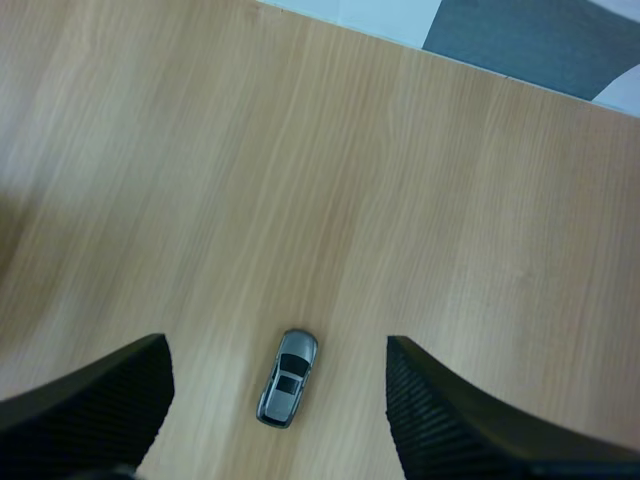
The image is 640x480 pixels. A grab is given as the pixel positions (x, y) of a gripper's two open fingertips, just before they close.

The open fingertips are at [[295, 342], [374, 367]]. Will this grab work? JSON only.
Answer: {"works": false, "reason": "finger_hits_object"}

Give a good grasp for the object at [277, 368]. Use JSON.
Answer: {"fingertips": [[257, 362], [318, 387]]}

